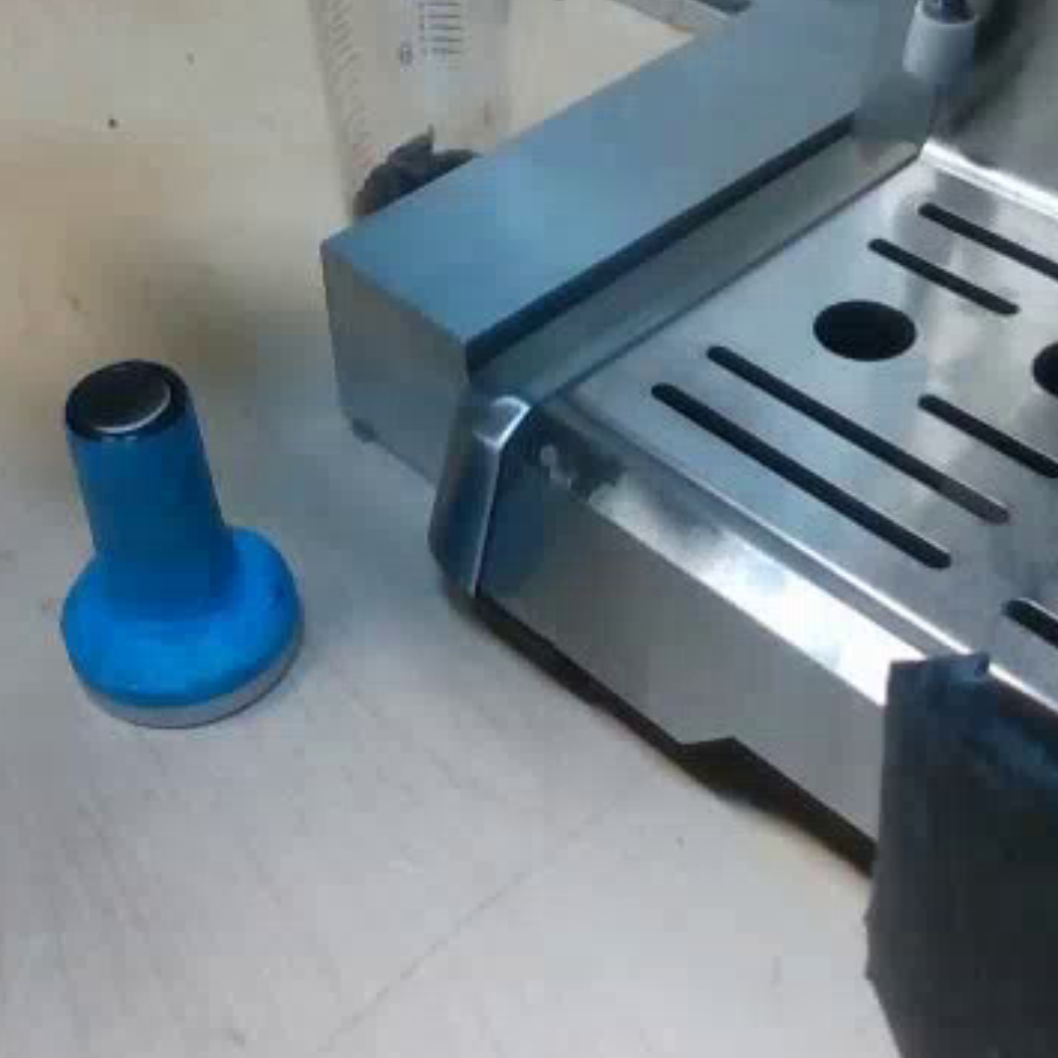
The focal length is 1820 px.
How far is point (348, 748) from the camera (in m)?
0.366
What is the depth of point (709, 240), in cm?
39.1
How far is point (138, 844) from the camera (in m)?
0.355
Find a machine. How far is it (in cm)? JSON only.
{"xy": [617, 198], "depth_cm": 40.8}
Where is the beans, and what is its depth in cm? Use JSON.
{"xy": [416, 162], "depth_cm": 44.0}
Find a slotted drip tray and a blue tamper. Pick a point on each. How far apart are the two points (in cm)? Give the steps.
Slotted drip tray: at (975, 407), depth ~ 33.6 cm
Blue tamper: at (168, 557), depth ~ 36.2 cm
Difference across the image ~ 15.2 cm
Depth difference = 36.2 - 33.6 = 2.6 cm
Straight-line distance = sqrt(difference across the image**2 + depth difference**2) = sqrt(15.2**2 + 2.6**2) = 15.4 cm
